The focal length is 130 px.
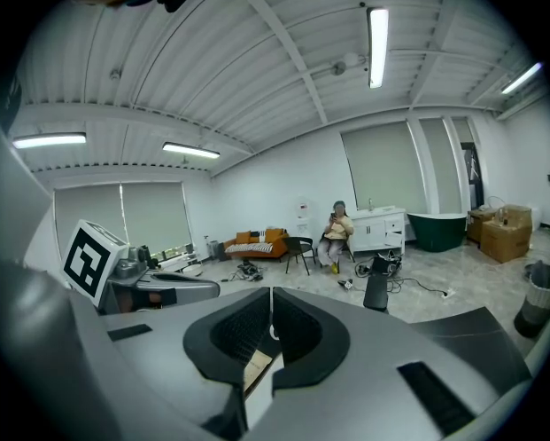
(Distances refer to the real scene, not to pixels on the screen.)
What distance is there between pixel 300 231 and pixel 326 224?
21.61 inches

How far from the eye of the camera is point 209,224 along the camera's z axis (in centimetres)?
386.2

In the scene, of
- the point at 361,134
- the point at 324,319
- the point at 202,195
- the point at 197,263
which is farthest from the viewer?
the point at 202,195

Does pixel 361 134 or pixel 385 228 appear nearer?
pixel 385 228

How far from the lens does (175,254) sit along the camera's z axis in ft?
10.134

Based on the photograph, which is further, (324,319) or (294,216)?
(294,216)

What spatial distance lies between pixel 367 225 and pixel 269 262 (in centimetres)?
197.6

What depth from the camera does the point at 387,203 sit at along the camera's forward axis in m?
2.118

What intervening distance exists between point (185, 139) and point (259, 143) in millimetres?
1585

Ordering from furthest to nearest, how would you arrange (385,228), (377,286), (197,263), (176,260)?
(197,263) > (176,260) > (385,228) > (377,286)

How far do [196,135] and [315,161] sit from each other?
226.5cm

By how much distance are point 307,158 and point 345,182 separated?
92.0cm

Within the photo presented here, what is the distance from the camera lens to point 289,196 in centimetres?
289.8

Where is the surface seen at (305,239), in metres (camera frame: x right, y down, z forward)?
(0.467, 0.282, 1.981)

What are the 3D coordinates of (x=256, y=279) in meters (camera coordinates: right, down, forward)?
(-0.311, 0.977, 2.124)

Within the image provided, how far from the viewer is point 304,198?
8.687 ft

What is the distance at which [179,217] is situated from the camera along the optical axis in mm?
3266

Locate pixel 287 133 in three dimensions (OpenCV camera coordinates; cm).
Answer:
(26.0, -183.7, 253.7)

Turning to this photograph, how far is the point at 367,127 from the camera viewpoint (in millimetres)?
2036

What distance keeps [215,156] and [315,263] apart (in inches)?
111.16

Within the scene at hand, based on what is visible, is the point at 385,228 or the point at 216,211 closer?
the point at 385,228

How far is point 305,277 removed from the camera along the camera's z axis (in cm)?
193.3

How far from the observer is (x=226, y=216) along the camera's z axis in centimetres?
383.6
